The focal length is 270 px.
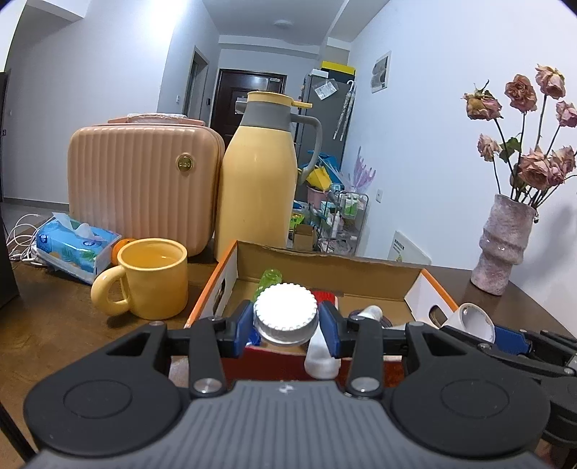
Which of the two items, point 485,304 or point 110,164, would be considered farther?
point 485,304

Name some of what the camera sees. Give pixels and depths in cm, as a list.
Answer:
- yellow thermos jug [259, 188]: 43.1 cm
- white ribbed jar lid [286, 312]: 14.3 cm
- yellow mug [153, 283]: 28.9 cm
- tissue pack [77, 245]: 31.5 cm
- orange cardboard box [324, 265]: 43.0 cm
- pink case [144, 184]: 40.0 cm

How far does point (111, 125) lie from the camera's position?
1.213ft

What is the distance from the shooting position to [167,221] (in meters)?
0.428

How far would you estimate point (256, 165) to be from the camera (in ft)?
1.374

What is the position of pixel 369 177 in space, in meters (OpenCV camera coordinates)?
(0.657, -0.511, 2.071)

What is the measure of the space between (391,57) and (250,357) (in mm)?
2303

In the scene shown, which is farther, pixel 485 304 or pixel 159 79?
pixel 159 79

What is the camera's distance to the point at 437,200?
1.158 meters

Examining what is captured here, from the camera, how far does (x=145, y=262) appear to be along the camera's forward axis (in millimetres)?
350

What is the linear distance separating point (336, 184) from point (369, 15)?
1.950m

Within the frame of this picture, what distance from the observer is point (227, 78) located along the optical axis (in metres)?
3.932

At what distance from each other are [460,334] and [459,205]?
41.95 inches

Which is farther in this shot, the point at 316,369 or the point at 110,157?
the point at 110,157

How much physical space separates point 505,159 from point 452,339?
55.8 cm

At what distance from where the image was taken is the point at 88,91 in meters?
1.946

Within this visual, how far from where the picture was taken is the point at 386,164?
5.834 feet

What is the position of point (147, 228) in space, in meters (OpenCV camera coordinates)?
(-0.246, -0.023, 0.428)
